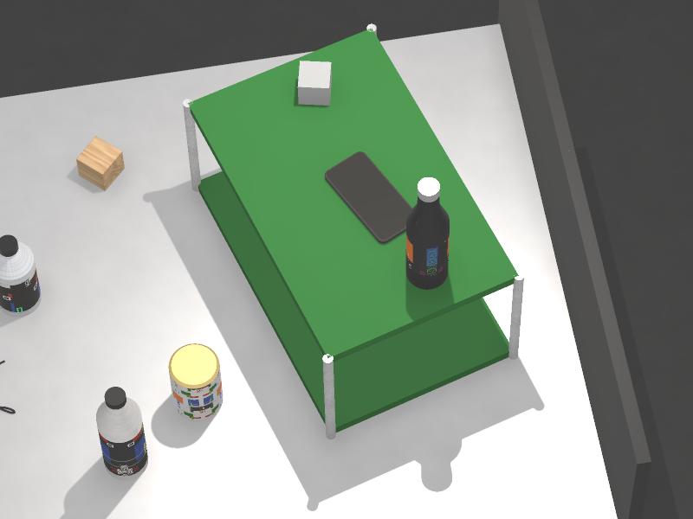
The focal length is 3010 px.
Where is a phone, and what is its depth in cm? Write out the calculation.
Location: (370, 196)
Opposite edges: (353, 211), (388, 181)
Size in the image = sqrt((388 - 353)^2 + (211 - 181)^2) = 46 px
True size: about 6.9 cm
Distance from the camera = focal length * true size / size in the image = 3010 * 6.9 / 46 = 451.5 cm
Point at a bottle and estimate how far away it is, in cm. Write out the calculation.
Location: (121, 435)
Opposite edges: (100, 437), (143, 429)
Size in the image = sqrt((143 - 100)^2 + (437 - 429)^2) = 44 px
True size: about 6.3 cm
Distance from the camera = focal length * true size / size in the image = 3010 * 6.3 / 44 = 431.0 cm
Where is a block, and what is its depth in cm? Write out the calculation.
Location: (314, 83)
Opposite edges: (313, 104), (315, 61)
Size in the image = sqrt((315 - 313)^2 + (104 - 61)^2) = 43 px
True size: about 6.2 cm
Distance from the camera = focal length * true size / size in the image = 3010 * 6.2 / 43 = 434.0 cm
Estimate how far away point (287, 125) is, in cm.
440.4
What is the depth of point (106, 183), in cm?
462.2
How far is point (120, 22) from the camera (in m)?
5.750
